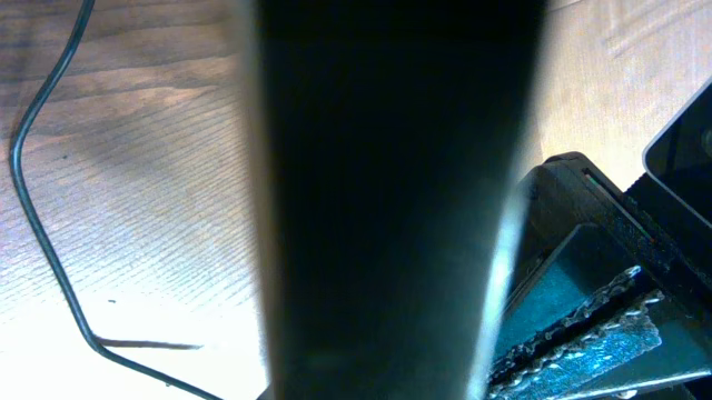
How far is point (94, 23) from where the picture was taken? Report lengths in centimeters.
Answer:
23.2
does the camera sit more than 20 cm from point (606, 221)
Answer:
no
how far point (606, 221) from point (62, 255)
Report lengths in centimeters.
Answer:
28.6
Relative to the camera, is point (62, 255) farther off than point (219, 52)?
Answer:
no
